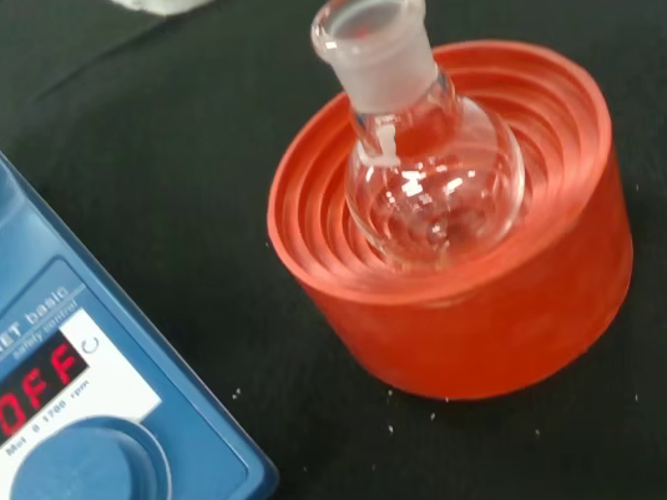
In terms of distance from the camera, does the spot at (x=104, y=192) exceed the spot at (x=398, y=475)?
yes

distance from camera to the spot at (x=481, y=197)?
Its depth is about 198 millimetres.

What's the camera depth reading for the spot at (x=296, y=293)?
Depth: 261 millimetres.

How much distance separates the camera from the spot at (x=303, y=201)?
225 millimetres.

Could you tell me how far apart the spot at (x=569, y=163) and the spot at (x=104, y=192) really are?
approx 222 millimetres

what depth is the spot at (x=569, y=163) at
About 194 millimetres from the camera.

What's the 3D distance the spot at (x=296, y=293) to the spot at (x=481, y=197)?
Straight line: 86 millimetres.

